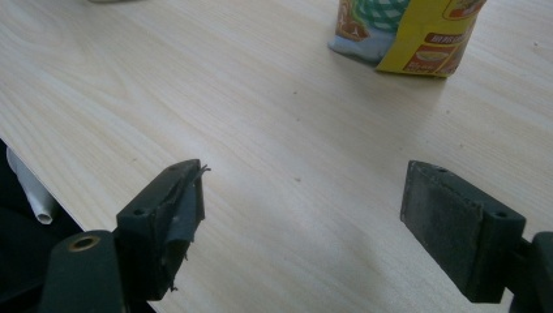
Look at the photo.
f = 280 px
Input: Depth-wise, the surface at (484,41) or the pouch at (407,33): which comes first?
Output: The pouch at (407,33)
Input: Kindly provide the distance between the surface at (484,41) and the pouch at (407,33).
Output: ~94 mm
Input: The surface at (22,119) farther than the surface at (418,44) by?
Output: ~28 mm
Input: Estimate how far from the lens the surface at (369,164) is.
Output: ~146 mm
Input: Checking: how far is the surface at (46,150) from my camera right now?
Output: ~156 mm
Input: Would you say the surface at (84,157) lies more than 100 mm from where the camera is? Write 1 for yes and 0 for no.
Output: 1
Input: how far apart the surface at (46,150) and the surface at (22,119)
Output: ~31 mm
